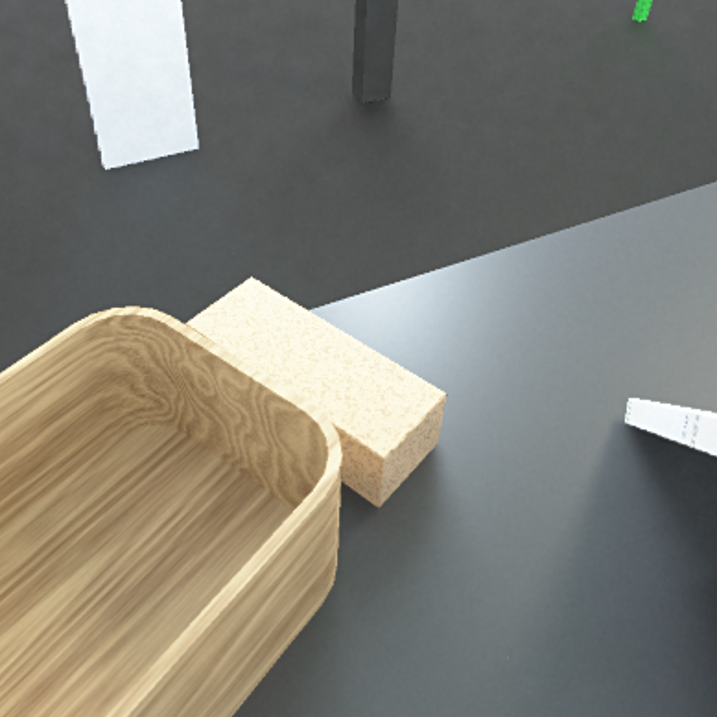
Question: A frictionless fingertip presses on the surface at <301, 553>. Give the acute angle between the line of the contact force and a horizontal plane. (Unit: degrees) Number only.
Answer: 0

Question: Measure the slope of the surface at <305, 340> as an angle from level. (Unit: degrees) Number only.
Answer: 0

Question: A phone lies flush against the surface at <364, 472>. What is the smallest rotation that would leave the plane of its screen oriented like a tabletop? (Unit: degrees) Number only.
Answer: 90

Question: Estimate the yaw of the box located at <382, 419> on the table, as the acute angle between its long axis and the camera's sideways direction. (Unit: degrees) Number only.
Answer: 38

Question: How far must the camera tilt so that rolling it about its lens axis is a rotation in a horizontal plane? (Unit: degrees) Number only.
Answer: 43

